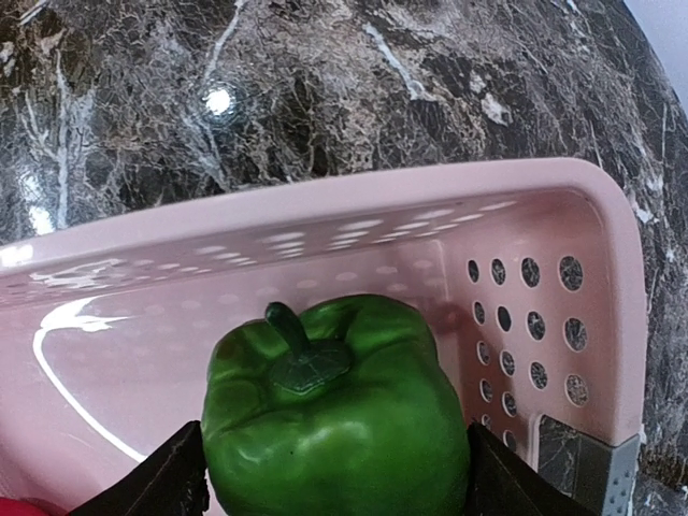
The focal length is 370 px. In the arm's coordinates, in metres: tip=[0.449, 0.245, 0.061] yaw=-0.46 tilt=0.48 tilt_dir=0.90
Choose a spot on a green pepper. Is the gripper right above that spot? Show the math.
Green pepper: pixel (333, 418)
Going straight down, the gripper lands at: (335, 445)
Error right in the image ≈ -0.002 m
Error up in the image ≈ 0.018 m
Image right, in the arm's axes = (cos(yaw), sin(yaw)) = (cos(-0.46), sin(-0.46)) = (0.896, -0.444)
Image up, in the arm's axes = (-sin(yaw), cos(yaw)) = (0.444, 0.896)
Move = error right * image right + error up * image up = -0.002 * (0.896, -0.444) + 0.018 * (0.444, 0.896) = (0.006, 0.017) m
Target = tip + move = (0.449, 0.245) + (0.006, 0.017) = (0.455, 0.262) m
Distance to move = sqrt(0.006^2 + 0.017^2) = 0.018 m
Lined up (within 0.02 m)? 0.018 < 0.02, so yes
